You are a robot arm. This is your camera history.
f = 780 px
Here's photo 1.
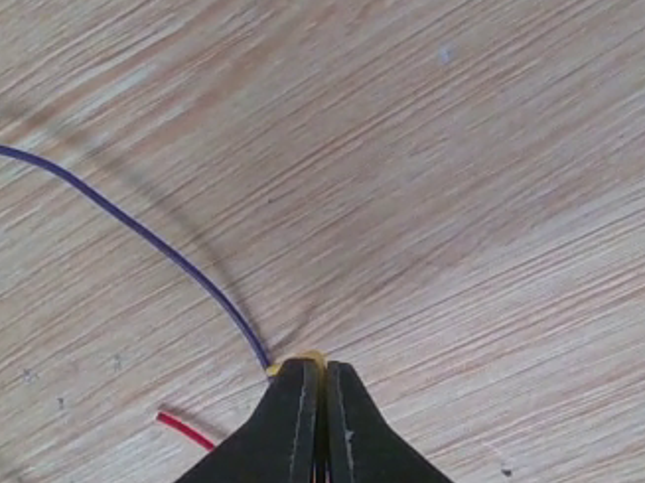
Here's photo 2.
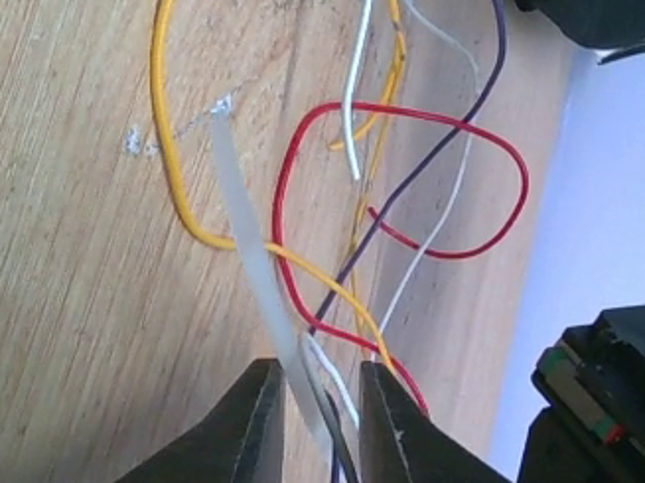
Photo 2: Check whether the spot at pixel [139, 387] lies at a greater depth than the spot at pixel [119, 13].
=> yes
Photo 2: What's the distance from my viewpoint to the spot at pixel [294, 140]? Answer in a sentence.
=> Seen from the camera, the spot at pixel [294, 140] lies at a depth of 19.1 centimeters.
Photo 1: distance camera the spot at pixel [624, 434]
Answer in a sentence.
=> Relative to the camera, the spot at pixel [624, 434] sits at a depth of 17.5 centimeters.
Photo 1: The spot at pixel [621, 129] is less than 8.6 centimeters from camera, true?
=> no
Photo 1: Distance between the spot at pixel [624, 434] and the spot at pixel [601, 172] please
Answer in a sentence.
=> The straight-line distance between the spot at pixel [624, 434] and the spot at pixel [601, 172] is 6.2 centimeters.
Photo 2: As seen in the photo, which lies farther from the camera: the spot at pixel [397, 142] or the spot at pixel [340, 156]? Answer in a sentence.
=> Looking at the spot at pixel [397, 142] and the spot at pixel [340, 156], the one further back is the spot at pixel [397, 142].
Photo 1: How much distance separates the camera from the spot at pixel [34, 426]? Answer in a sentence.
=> The photo places the spot at pixel [34, 426] at a depth of 17.8 centimeters.
